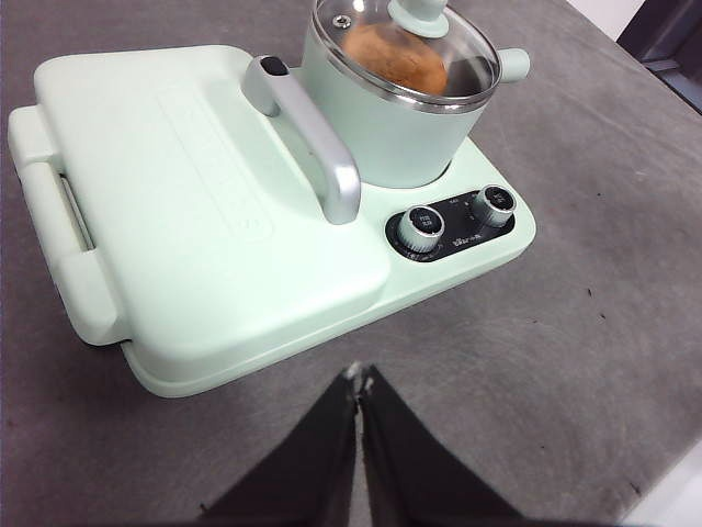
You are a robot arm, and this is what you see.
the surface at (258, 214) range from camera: 32.3 centimetres
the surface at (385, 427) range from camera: 8.9 centimetres
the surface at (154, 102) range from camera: 35.6 centimetres
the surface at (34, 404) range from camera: 30.2 centimetres
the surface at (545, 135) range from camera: 65.1 centimetres
